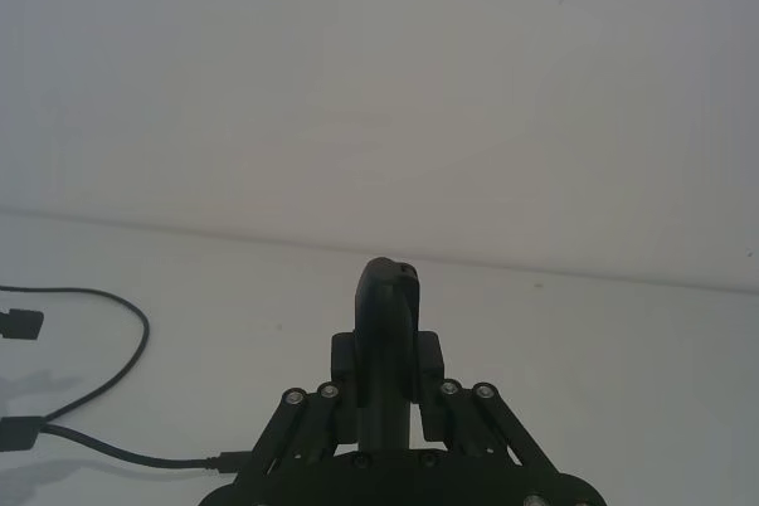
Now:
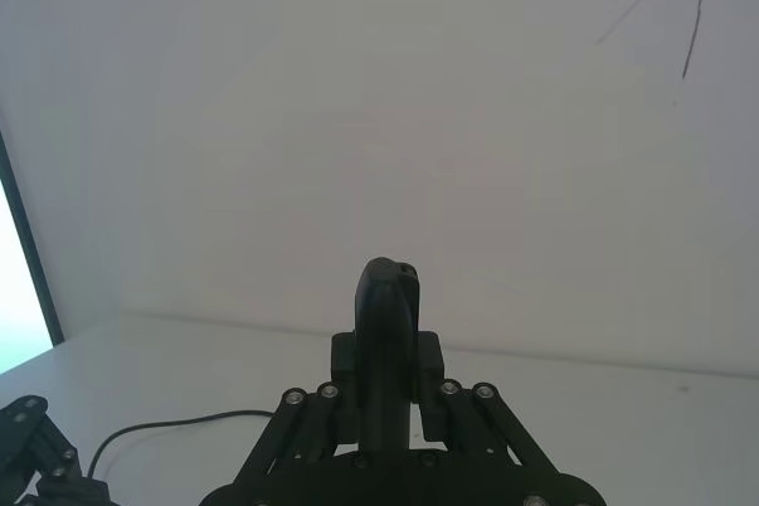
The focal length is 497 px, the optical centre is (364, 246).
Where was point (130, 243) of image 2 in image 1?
out of view
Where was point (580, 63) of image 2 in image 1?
out of view
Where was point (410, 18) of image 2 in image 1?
out of view
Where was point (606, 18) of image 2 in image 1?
out of view
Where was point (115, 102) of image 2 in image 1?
out of view
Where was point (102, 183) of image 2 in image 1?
out of view
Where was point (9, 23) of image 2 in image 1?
out of view
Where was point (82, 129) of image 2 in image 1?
out of view
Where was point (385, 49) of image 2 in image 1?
out of view
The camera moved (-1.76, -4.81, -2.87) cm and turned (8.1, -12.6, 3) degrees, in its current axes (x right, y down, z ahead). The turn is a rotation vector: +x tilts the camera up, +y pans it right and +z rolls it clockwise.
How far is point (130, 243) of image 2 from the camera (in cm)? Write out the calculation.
Same point in image 1: out of view, so can't triangulate
Depth ≈ 83.8 cm
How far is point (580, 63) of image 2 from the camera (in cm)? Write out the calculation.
Same point in image 1: out of view, so can't triangulate
Depth ≈ 52.9 cm
